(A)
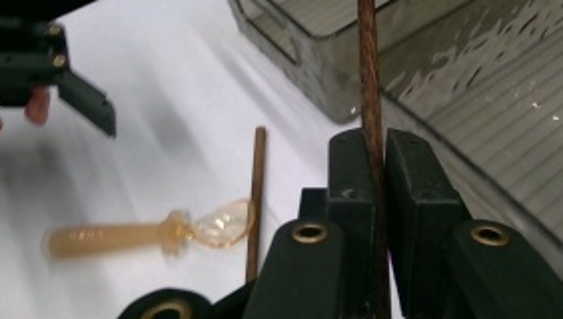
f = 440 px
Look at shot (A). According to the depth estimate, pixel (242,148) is thirty centimetres from the camera.
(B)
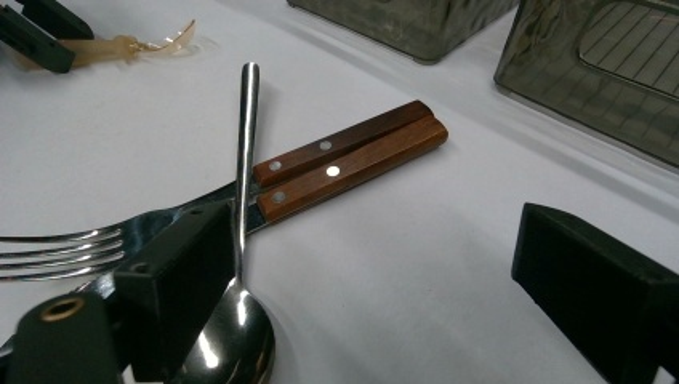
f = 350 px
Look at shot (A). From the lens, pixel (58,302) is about twenty-seven centimetres away.
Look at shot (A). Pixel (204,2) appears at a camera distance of forty-one centimetres.
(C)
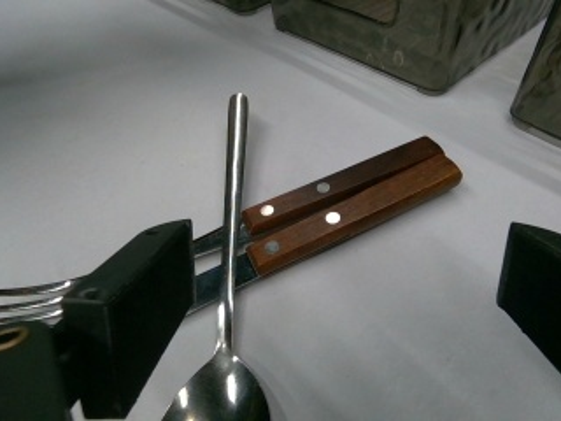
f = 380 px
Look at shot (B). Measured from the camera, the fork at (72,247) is fifteen centimetres away.
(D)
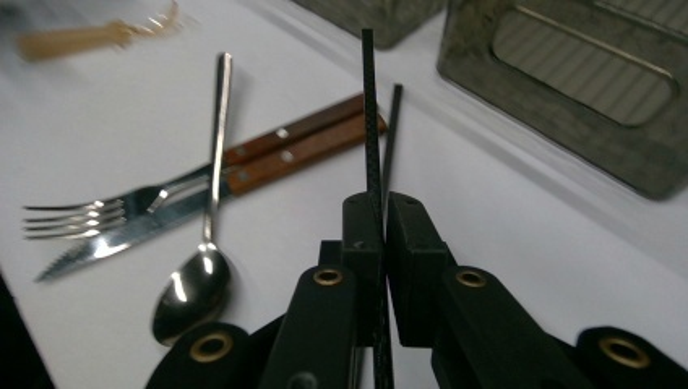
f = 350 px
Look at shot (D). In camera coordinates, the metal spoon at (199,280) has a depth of sixteen centimetres.
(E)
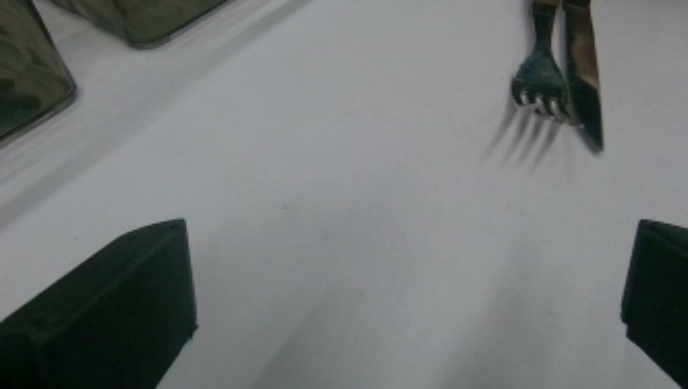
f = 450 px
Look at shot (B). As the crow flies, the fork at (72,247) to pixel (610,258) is nineteen centimetres.
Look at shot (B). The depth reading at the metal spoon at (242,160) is seventeen centimetres.
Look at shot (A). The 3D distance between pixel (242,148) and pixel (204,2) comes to eighteen centimetres.
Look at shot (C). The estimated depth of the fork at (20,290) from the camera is sixteen centimetres.
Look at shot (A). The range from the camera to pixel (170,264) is twenty-six centimetres.
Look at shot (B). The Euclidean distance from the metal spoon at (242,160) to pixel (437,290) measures eleven centimetres.
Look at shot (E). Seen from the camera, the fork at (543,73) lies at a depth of twenty centimetres.
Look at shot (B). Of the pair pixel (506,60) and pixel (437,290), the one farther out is pixel (506,60).
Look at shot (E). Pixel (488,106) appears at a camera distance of nineteen centimetres.
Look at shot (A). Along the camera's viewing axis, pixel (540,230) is fourteen centimetres out.
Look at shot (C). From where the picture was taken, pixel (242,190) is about eighteen centimetres away.
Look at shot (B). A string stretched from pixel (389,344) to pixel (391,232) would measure five centimetres.
